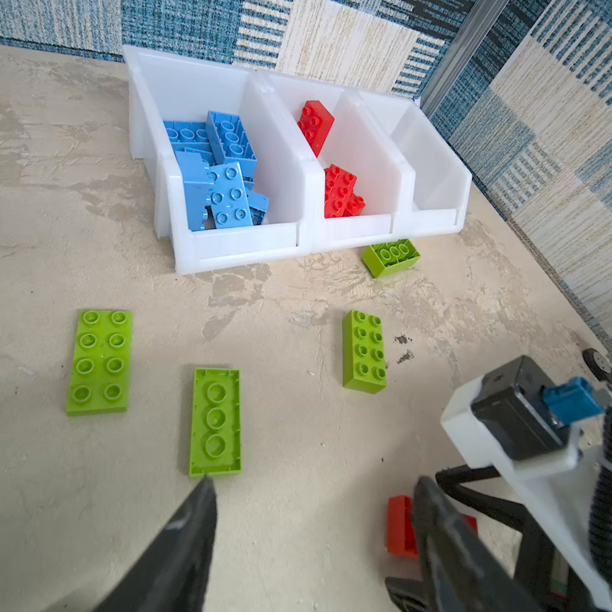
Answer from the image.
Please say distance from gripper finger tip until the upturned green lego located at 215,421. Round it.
15 centimetres
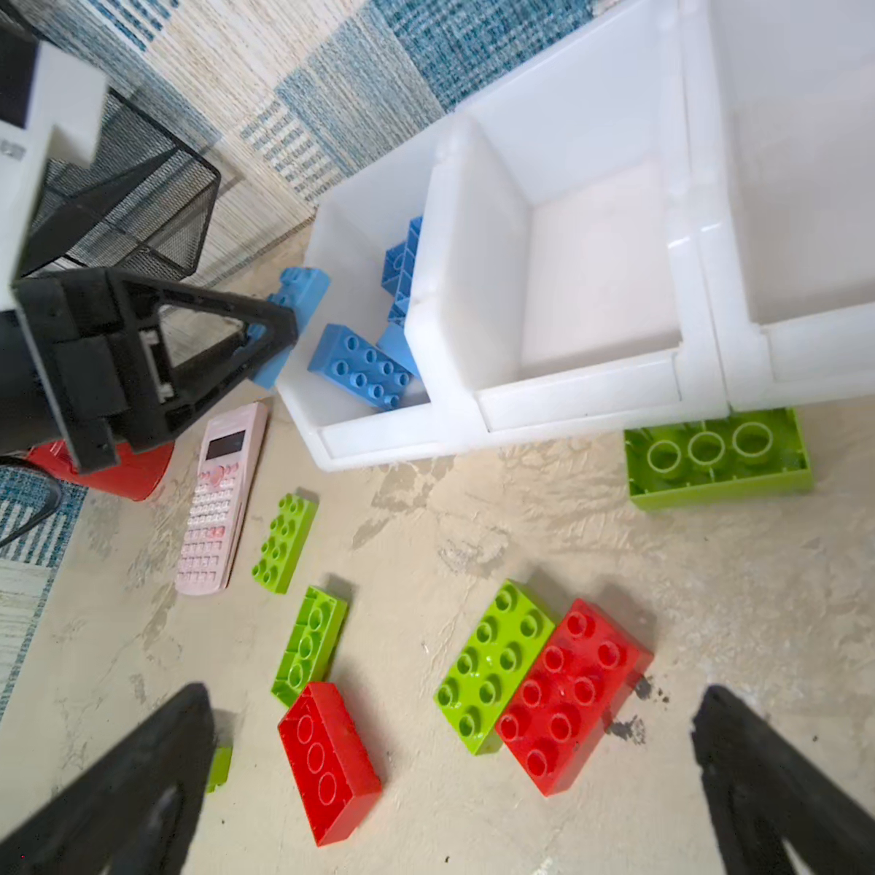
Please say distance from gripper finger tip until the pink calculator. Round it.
38 centimetres
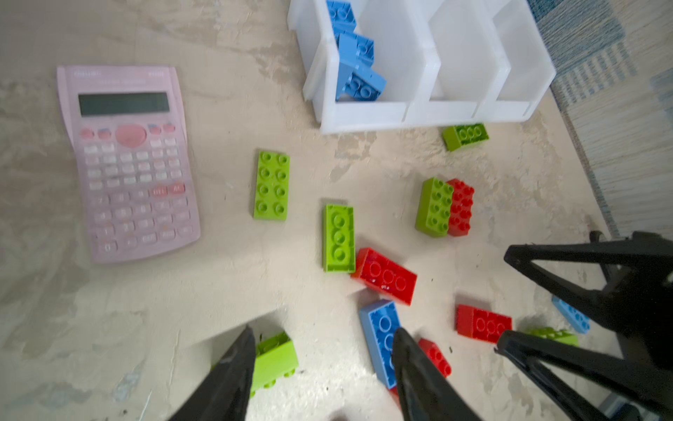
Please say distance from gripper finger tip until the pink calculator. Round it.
20 centimetres
